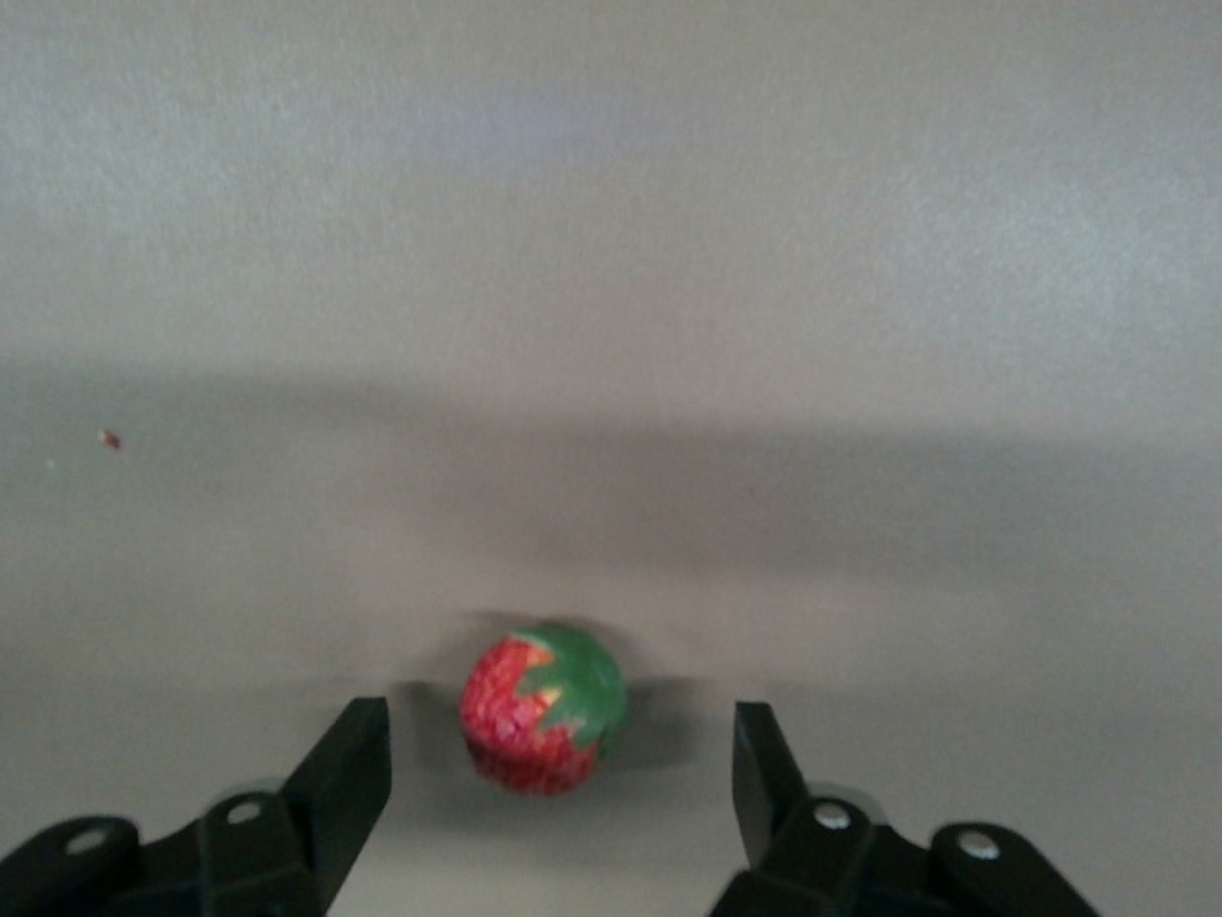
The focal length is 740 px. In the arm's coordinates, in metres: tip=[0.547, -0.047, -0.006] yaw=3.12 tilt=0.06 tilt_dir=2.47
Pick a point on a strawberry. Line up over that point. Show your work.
Strawberry: pixel (545, 696)
Spot straight below the gripper: (567, 730)
Error right in the image ≈ -0.003 m
Error up in the image ≈ 0.019 m
Image right, in the arm's axes = (cos(yaw), sin(yaw)) = (cos(3.12), sin(3.12)) = (-1.000, 0.022)
Image up, in the arm's axes = (-sin(yaw), cos(yaw)) = (-0.022, -1.000)
Move = error right * image right + error up * image up = -0.003 * (-1.000, 0.022) + 0.019 * (-0.022, -1.000) = (0.003, -0.019) m
Target = tip + move = (0.547, -0.047) + (0.003, -0.019) = (0.550, -0.066) m
Distance to move = sqrt(0.003^2 + (-0.019)^2) = 0.019 m
Lined up to begin with (within 0.02 m)? 0.019 < 0.02, so yes
